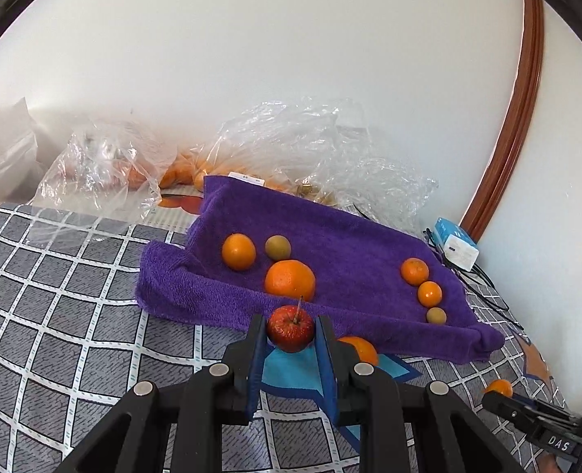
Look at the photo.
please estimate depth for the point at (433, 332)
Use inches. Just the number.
7.8
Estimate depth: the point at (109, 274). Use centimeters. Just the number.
17.2
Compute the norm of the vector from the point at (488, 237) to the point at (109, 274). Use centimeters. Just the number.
82.5
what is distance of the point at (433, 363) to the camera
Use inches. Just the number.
8.0
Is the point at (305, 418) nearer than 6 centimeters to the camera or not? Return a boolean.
false
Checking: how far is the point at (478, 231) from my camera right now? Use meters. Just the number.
0.589
